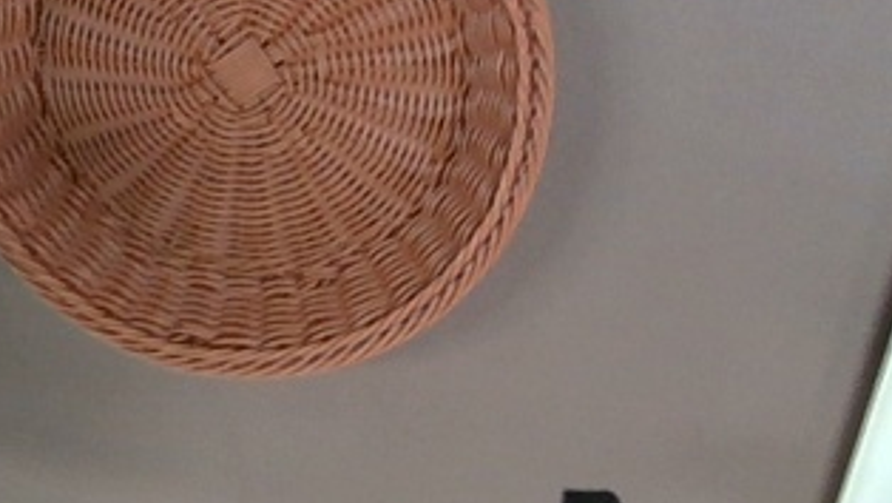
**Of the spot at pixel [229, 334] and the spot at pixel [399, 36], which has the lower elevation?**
The spot at pixel [399, 36]

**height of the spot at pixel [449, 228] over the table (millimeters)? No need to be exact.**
About 40 mm

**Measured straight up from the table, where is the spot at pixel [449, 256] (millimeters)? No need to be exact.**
About 52 mm

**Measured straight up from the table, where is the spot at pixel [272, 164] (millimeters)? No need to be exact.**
About 15 mm

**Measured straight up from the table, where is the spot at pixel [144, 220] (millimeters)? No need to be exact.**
About 16 mm

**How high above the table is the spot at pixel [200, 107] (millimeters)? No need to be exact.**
About 15 mm

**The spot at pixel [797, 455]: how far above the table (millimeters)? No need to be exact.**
About 0 mm

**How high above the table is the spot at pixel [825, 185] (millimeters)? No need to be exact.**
About 0 mm

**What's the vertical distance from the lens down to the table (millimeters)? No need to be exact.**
About 546 mm

